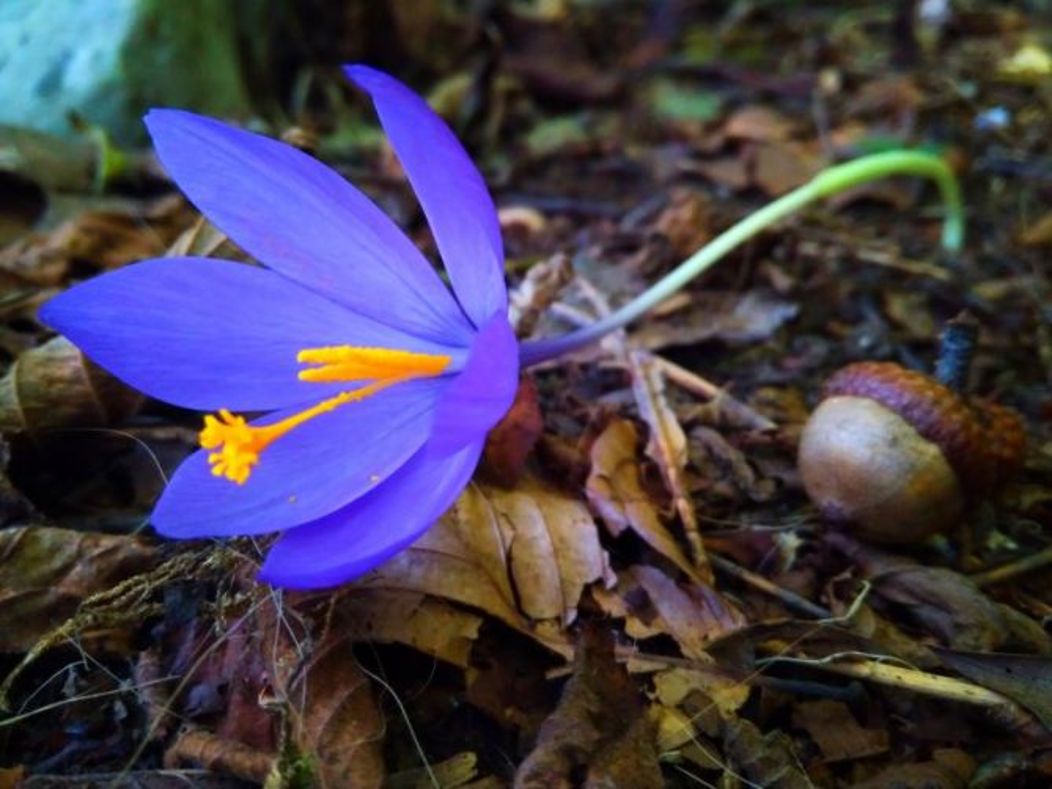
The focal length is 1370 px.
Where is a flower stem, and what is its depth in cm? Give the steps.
Position in the image: (760, 223)
Edges: (521, 349), (942, 161)
Apparent size = √((942 − 521)² + (349 − 161)²) = 461 px
True size ≈ 5.5 cm
Depth = focal length × true size / apparent size = 1370 × 5.5 / 461 = 16.3 cm
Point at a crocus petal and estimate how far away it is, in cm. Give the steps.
Position in the image: (211, 330)
Edges: (41, 315), (447, 352)
Apparent size = √((447 − 41)² + (352 − 315)²) = 408 px
True size ≈ 3.7 cm
Depth = focal length × true size / apparent size = 1370 × 3.7 / 408 = 12.4 cm
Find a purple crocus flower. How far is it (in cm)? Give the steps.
Position in the image: (315, 340)
Edges: (324, 585), (348, 71)
Apparent size = √((348 − 324)² + (585 − 71)²) = 515 px
True size ≈ 4.6 cm
Depth = focal length × true size / apparent size = 1370 × 4.6 / 515 = 12.2 cm
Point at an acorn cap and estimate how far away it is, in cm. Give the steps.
Position in the image: (933, 417)
Edges: (848, 365), (1008, 475)
Apparent size = √((1008 − 848)² + (475 − 365)²) = 194 px
True size ≈ 1.9 cm
Depth = focal length × true size / apparent size = 1370 × 1.9 / 194 = 13.4 cm
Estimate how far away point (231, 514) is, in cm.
11.8
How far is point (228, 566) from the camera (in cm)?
12.5
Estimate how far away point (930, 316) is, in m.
0.183
